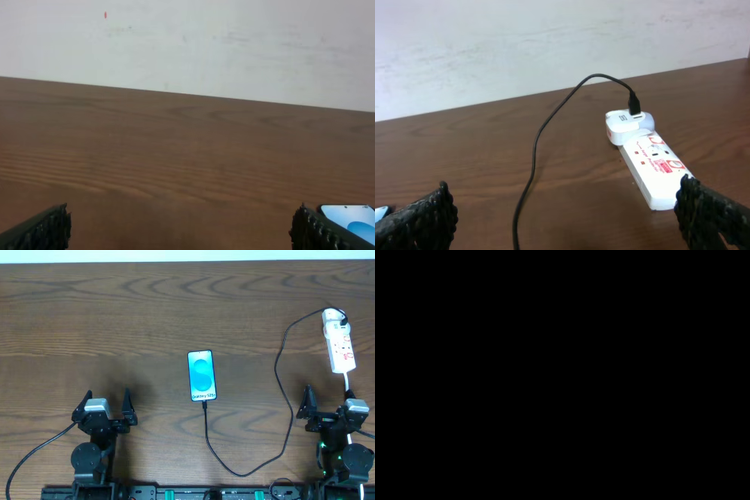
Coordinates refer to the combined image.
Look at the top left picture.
The phone located at 362,227 is the target. How far do I shift sideways and vertically to align? Give it in inches. Roughly is fine.
=> 9 right; 6 down
Still short of the phone located at 362,227 after the jaws advance 2 in straight ahead?
=> Yes
